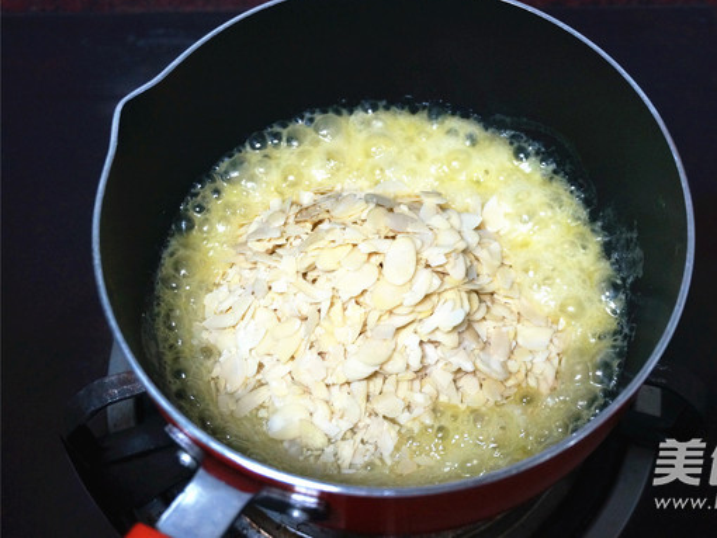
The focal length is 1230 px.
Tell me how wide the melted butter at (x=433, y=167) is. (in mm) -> About 157 mm
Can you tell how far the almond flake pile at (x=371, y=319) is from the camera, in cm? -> About 38.2 cm
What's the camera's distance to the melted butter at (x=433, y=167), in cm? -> About 44.2 cm
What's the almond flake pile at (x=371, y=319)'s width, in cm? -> About 11.3 cm
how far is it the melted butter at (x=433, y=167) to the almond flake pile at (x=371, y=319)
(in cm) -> About 8.1 cm
